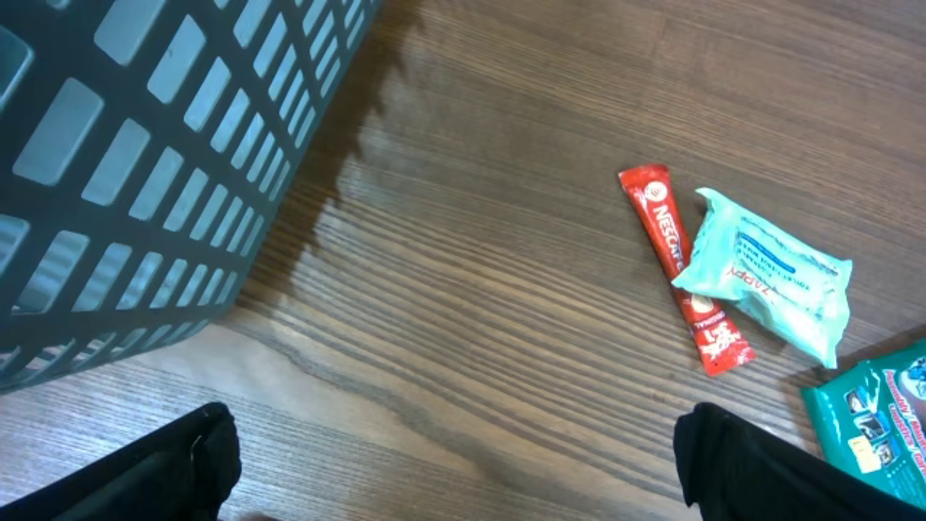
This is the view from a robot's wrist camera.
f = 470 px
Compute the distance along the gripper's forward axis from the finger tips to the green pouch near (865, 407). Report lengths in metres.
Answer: 0.168 m
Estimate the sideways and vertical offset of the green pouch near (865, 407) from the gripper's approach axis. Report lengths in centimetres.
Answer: 27.0 cm to the right; 15.3 cm down
